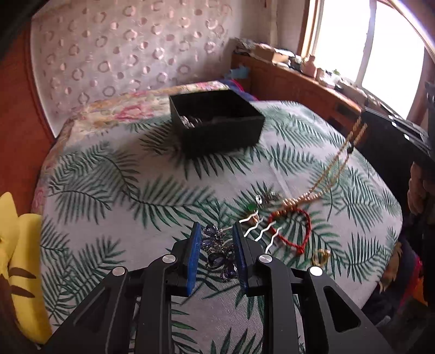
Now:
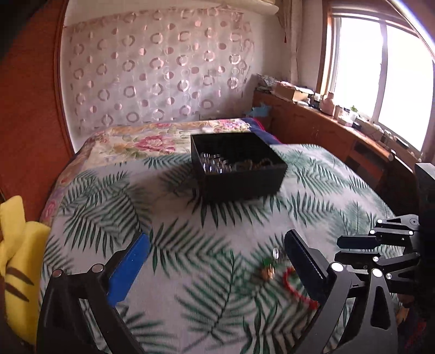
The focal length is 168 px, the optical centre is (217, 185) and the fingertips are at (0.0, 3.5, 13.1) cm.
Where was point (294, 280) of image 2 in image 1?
[279, 225]
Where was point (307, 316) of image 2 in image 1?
[296, 260]
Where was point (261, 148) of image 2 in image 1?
[239, 104]
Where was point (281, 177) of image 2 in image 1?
[259, 128]
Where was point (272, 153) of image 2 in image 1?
[250, 107]
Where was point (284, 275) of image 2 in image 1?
[269, 220]
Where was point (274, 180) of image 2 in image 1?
[253, 131]
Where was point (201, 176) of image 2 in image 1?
[181, 130]
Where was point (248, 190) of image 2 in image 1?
[228, 141]
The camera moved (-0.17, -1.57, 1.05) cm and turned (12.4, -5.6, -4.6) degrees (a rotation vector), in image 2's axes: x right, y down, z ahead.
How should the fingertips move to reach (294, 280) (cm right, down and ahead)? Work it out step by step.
In image 1: (279, 225)
Lens distortion: too large to triangulate
Estimated depth ≈ 15.4 cm
Right of the camera ≈ 8.8 cm
Down from the camera ≈ 10.9 cm
From the fingertips = (right, down, depth) - fingertips = (8.8, 10.9, 15.4) - (0.0, 3.5, 13.1) = (8.8, 7.4, 2.3) cm
Is that point where the fingertips would close? no
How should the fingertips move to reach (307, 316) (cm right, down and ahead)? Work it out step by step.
In image 1: (296, 260)
Lens distortion: too large to triangulate
Estimated depth ≈ 11.7 cm
Right of the camera ≈ 9.6 cm
Down from the camera ≈ 13.9 cm
From the fingertips = (right, down, depth) - fingertips = (9.6, 13.9, 11.7) - (0.0, 3.5, 13.1) = (9.6, 10.4, -1.4) cm
Is that point where the fingertips would close? no
